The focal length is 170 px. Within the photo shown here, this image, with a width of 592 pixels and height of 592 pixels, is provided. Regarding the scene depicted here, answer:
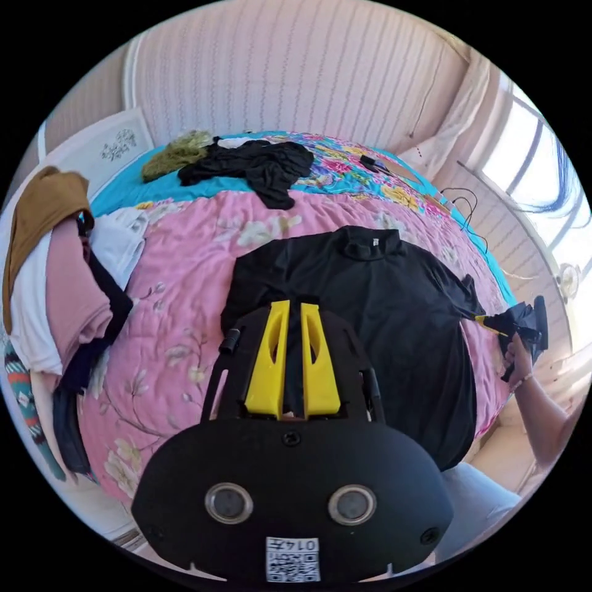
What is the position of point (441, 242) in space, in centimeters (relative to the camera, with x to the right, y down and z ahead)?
(53.1, -22.2, 50.1)

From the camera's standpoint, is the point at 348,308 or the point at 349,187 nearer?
the point at 348,308

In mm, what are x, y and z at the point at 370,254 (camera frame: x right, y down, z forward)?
(171, -113, 390)

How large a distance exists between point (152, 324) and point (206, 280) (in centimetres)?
13.7

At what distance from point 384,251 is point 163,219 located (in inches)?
23.82

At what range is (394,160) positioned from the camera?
3.318ft

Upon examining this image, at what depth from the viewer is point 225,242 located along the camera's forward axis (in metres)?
0.35

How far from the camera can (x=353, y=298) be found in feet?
1.11

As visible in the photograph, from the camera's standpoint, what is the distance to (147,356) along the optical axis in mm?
227

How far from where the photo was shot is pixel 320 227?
408 millimetres

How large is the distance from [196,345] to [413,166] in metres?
2.00

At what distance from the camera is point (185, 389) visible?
21.4 centimetres

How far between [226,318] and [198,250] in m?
0.18

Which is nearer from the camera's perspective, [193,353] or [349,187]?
[193,353]

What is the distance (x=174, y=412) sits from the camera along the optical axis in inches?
7.61

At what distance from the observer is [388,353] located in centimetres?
29.1

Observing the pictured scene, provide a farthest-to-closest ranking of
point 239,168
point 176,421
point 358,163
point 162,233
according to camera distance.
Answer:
point 358,163, point 239,168, point 162,233, point 176,421

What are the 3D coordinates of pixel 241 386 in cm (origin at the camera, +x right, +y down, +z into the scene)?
(-2.4, 3.6, 6.6)

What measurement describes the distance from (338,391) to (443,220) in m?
1.04

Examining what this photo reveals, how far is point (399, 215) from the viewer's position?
52.2 cm

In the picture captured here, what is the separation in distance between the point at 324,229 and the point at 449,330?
0.40 metres

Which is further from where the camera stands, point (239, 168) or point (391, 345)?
point (239, 168)

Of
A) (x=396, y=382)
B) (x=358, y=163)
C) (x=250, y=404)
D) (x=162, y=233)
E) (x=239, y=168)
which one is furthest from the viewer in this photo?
(x=358, y=163)
